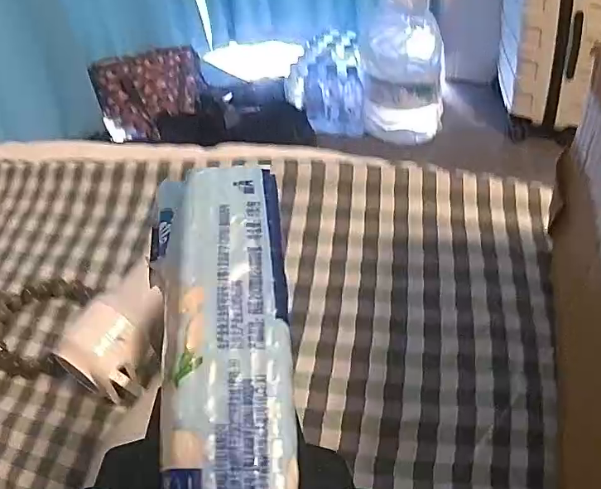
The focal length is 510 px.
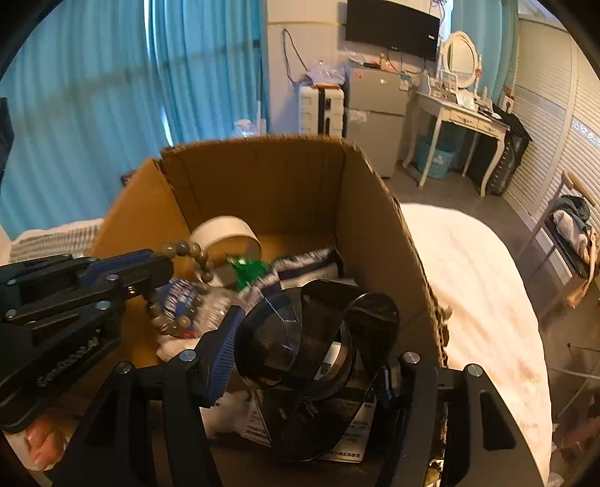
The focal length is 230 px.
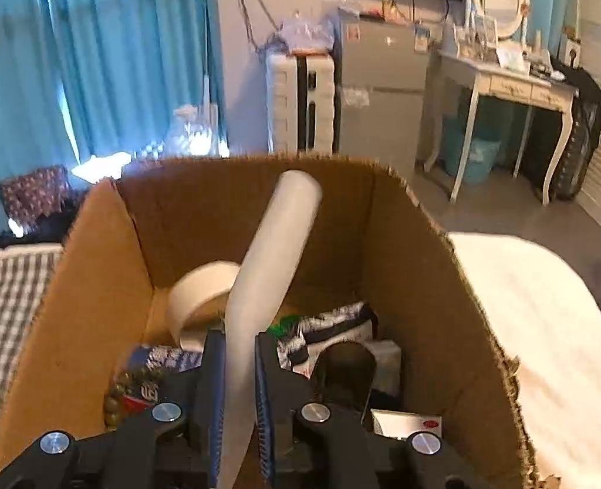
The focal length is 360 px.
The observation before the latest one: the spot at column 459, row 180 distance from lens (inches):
66
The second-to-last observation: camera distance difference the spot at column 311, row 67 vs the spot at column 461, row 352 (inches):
43
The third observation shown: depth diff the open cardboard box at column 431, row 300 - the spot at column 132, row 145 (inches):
-65
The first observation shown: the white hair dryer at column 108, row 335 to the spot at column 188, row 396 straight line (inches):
7
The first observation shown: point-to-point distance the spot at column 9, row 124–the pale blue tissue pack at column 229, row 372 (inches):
48
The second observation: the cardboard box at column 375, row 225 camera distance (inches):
7
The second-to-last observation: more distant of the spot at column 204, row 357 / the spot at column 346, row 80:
spot at column 346, row 80
